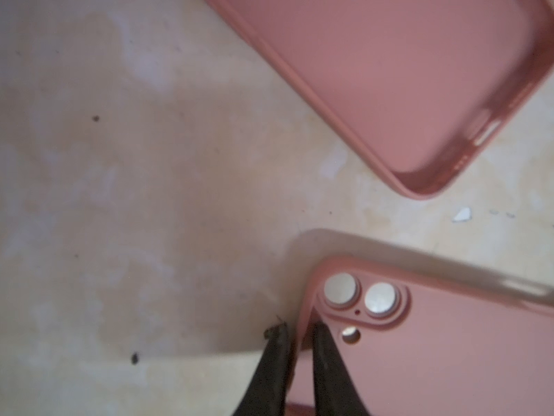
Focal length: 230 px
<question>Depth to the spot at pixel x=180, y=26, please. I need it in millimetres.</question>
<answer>approximately 81 mm</answer>
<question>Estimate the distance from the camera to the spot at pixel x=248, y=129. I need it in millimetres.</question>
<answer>approximately 86 mm</answer>
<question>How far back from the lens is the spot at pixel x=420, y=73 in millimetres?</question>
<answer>approximately 77 mm</answer>
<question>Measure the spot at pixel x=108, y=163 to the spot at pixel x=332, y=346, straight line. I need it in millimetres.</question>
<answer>approximately 99 mm</answer>
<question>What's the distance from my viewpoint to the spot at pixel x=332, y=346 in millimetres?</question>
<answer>approximately 79 mm</answer>
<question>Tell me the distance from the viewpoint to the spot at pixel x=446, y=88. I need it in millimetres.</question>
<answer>approximately 77 mm</answer>
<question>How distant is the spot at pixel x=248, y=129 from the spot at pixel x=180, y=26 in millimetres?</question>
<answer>approximately 38 mm</answer>
